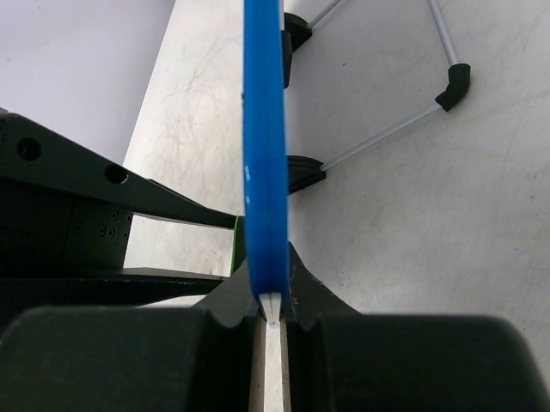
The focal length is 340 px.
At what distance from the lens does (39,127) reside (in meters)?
0.11

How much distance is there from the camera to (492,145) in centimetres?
17.0

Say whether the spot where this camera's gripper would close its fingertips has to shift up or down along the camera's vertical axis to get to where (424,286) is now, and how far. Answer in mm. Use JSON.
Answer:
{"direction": "down", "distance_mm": 24}

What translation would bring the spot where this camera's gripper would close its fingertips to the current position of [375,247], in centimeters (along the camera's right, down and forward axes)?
(6.4, 0.6, 6.0)

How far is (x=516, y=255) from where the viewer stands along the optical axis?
153 mm

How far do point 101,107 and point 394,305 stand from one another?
2.497 feet

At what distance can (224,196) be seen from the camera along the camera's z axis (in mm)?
366

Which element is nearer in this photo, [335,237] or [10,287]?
[10,287]

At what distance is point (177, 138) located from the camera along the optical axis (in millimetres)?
517

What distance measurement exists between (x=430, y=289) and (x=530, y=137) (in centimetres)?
8.9

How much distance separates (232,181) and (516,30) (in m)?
0.26

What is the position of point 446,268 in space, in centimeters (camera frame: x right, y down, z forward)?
(8.9, 3.0, 17.5)

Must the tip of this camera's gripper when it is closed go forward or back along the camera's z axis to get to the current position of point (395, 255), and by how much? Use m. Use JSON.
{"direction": "forward", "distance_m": 0.049}

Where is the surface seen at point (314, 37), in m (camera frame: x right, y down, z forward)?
(0.036, -0.160, 0.307)

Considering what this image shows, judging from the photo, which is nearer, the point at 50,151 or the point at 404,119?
the point at 50,151

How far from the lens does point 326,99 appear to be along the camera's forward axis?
10.86 inches

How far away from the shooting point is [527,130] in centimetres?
16.0

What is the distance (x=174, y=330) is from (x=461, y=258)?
0.569ft

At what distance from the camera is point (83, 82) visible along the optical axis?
0.70 meters

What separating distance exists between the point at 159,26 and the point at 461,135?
0.78 m

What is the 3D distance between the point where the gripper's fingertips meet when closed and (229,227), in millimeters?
38

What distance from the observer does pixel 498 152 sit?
16.8 centimetres

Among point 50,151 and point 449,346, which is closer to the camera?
point 449,346

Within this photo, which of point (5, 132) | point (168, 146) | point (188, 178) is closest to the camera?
point (5, 132)

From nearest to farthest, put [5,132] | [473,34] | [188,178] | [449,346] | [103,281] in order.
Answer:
[449,346] → [5,132] → [103,281] → [473,34] → [188,178]

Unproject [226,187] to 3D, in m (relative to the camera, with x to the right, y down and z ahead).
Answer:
(-0.054, -0.025, 0.368)

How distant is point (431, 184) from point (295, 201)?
4.47 inches
